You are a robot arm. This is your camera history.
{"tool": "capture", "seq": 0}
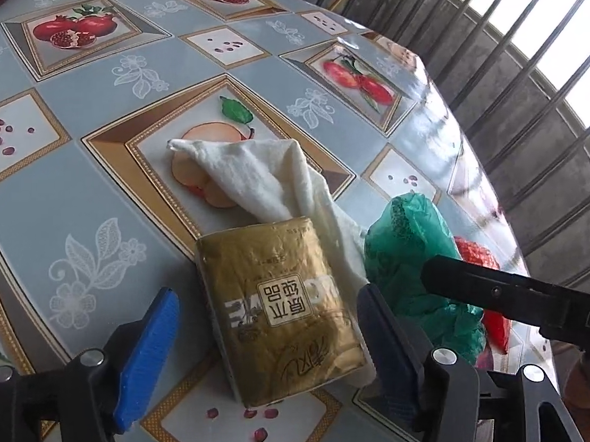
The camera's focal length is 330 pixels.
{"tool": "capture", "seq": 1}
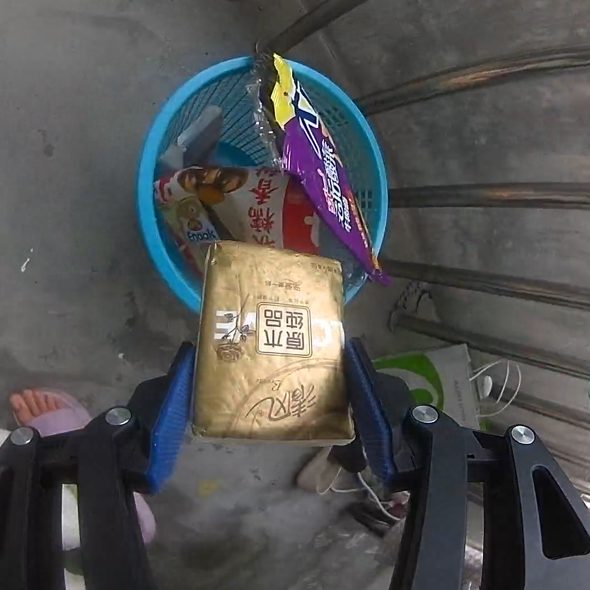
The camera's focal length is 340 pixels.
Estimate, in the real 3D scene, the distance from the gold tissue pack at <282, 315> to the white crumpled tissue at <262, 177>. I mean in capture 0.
approximately 0.080 metres
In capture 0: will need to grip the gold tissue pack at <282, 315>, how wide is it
approximately 0.053 metres
